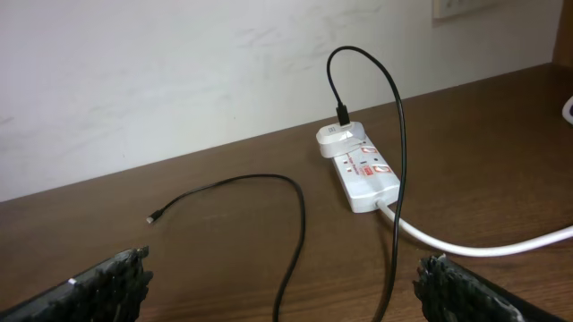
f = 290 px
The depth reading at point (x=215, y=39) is 53.7 cm.
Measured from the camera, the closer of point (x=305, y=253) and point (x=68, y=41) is point (x=305, y=253).
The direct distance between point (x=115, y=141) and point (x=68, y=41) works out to 20.4 cm.
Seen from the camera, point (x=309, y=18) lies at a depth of 52.8 cm.
